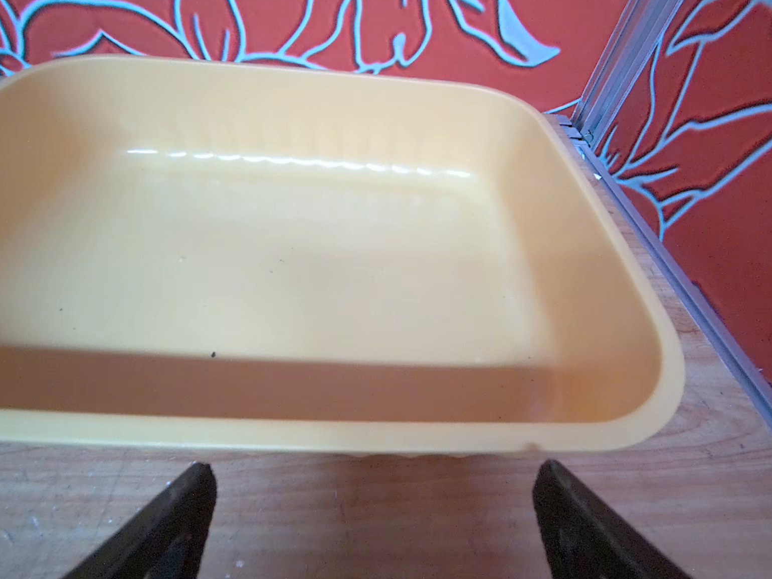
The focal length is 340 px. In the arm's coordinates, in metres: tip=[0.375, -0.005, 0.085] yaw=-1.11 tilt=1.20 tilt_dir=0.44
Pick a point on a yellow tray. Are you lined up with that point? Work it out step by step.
Yellow tray: pixel (222, 256)
Going straight down, the gripper lands at: (369, 527)
Offset right in the picture ≈ -0.102 m
Offset up in the picture ≈ 0.141 m
Picture right, in the arm's axes = (cos(yaw), sin(yaw)) = (cos(-1.11), sin(-1.11)) = (0.445, -0.896)
Picture up, in the arm's axes = (-sin(yaw), cos(yaw)) = (0.896, 0.445)
Move = offset right · picture right + offset up · picture up = -0.102 · (0.445, -0.896) + 0.141 · (0.896, 0.445) = (0.081, 0.154) m
Target = tip + move = (0.375, -0.005) + (0.081, 0.154) = (0.456, 0.149) m
Distance to move = √(0.081² + 0.154²) = 0.174 m
Lined up (within 0.02 m)? 0.174 ≥ 0.02, so no
